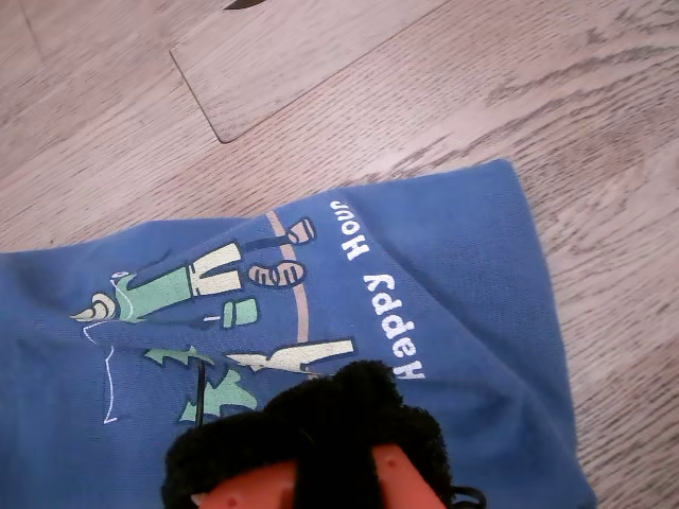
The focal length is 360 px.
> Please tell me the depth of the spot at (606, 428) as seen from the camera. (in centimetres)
15.6 centimetres
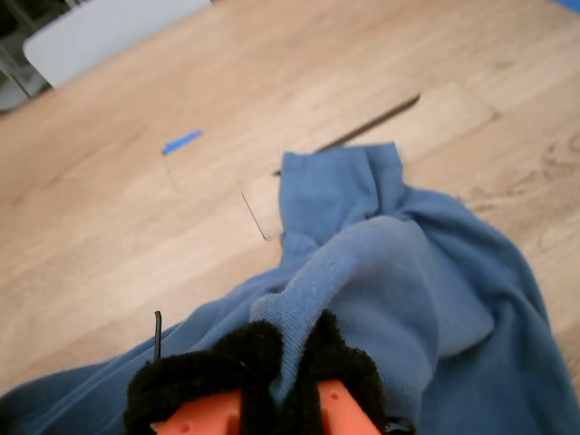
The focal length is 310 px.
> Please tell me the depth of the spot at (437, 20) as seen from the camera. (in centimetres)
48.0 centimetres
